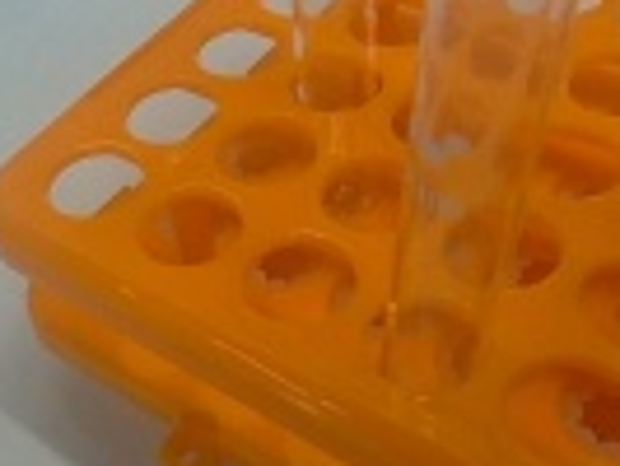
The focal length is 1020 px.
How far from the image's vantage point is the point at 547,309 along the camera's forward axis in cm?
15.7

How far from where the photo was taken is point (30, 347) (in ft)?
0.718

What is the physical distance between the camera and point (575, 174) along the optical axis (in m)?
0.180

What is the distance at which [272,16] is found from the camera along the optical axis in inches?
8.42

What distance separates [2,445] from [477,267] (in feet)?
0.370

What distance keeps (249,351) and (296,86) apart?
6.3cm

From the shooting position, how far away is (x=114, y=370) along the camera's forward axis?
0.188 metres

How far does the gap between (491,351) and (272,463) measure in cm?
4.4

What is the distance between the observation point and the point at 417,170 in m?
0.125

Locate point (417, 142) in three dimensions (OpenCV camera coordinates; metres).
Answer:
(0.012, -0.011, 0.122)

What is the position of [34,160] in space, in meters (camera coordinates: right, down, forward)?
(-0.052, -0.014, 0.187)

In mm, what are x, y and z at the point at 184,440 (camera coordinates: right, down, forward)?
(-23, 37, 181)

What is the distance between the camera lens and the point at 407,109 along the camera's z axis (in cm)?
19.3

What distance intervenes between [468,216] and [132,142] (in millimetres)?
82

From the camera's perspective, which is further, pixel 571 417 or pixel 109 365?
pixel 109 365

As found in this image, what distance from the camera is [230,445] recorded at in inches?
7.00

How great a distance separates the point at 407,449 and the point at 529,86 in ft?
0.189

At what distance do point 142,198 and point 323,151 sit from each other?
0.033 metres

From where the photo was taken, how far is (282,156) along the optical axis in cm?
19.1
